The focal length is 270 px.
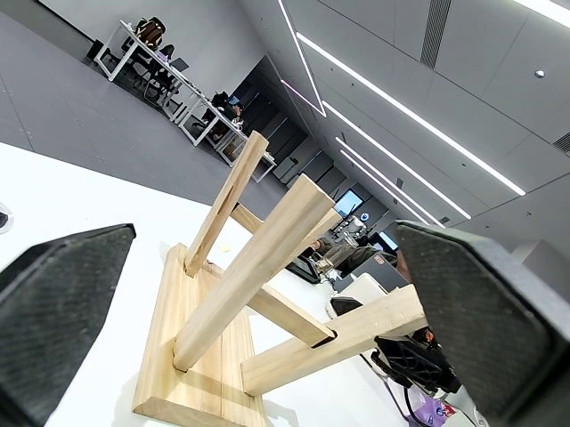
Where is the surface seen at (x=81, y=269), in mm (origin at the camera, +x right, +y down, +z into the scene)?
(-52, 12, 70)

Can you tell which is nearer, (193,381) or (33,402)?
(33,402)

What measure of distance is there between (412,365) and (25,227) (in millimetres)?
405

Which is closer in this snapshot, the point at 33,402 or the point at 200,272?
the point at 33,402

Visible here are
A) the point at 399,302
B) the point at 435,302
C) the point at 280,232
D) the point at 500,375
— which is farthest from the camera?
the point at 399,302

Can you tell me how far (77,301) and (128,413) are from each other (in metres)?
0.185

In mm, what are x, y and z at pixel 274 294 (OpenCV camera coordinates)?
(-6, 65, 243)

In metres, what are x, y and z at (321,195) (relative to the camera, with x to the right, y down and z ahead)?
(0.026, -0.018, 0.177)

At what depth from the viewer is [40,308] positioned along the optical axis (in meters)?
0.056

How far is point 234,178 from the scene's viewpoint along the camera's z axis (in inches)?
12.94

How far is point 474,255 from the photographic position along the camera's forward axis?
0.061 metres

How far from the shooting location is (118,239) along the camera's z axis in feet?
0.285

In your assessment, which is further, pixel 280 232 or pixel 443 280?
pixel 280 232

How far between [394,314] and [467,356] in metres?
0.207

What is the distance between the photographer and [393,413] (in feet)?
2.020

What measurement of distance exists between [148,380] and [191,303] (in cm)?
10.7

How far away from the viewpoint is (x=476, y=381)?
60 millimetres

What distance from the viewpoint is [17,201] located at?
10.78 inches

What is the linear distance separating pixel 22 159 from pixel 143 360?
28.5cm

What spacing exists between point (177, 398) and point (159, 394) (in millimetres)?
16

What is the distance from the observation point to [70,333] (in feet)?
0.218

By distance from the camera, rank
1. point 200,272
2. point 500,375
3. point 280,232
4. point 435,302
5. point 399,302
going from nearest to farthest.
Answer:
point 500,375, point 435,302, point 280,232, point 399,302, point 200,272

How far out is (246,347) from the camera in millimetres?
334
